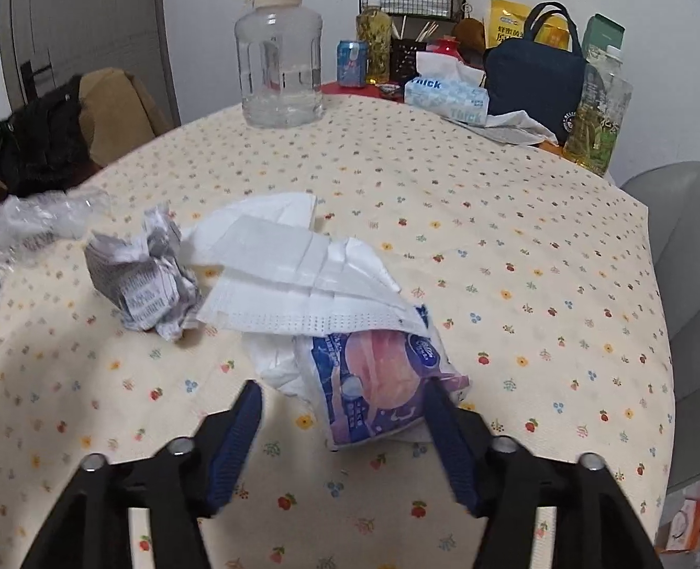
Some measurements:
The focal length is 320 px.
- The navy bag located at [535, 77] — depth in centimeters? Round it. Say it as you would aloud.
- forty-one centimetres
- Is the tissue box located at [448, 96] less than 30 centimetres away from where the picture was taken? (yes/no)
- no
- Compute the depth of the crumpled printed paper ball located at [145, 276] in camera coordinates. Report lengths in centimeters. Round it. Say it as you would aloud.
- fifteen centimetres
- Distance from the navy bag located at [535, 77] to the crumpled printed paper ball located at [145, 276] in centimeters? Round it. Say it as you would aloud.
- sixty-three centimetres
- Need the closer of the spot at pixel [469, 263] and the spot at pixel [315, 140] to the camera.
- the spot at pixel [469, 263]
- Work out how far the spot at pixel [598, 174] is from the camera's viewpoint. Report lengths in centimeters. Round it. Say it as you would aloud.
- thirty-nine centimetres
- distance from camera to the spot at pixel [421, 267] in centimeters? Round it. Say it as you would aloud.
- twenty-one centimetres
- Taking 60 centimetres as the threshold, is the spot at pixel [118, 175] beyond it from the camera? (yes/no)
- no
